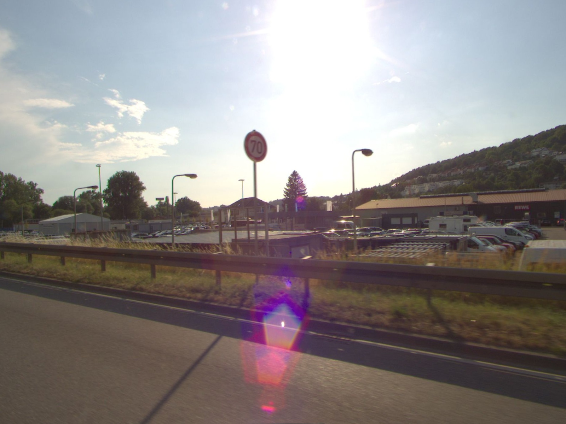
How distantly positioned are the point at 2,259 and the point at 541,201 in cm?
8981

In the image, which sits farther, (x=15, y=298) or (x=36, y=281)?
(x=36, y=281)

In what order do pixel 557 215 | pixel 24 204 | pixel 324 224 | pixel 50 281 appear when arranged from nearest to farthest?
1. pixel 50 281
2. pixel 24 204
3. pixel 324 224
4. pixel 557 215

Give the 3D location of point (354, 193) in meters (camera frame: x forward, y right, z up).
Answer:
(12.06, 2.52, 0.64)

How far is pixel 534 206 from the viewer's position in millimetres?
73861

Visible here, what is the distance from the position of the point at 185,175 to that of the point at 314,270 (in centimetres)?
1393

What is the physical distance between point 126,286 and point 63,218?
253ft

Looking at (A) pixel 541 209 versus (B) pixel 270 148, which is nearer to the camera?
(B) pixel 270 148

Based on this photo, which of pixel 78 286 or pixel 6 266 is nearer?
pixel 78 286

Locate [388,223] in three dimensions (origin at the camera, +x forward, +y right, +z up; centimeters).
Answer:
(6691, 2062, -209)

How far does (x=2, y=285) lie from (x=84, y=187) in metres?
16.6

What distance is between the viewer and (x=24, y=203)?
115 feet

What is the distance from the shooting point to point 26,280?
9.11 metres

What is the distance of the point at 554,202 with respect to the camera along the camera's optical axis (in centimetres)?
7179

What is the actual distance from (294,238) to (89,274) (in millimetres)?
8659

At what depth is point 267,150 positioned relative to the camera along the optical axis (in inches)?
290

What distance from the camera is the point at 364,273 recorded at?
5.08 m

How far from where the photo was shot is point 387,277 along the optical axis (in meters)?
4.89

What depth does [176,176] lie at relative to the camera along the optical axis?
1753 cm

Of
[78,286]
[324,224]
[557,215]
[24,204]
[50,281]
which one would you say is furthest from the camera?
[557,215]

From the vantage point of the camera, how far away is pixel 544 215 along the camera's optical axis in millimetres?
73031

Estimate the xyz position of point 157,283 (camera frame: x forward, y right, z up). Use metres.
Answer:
(7.28, -2.62, -1.44)

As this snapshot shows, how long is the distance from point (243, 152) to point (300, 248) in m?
9.45
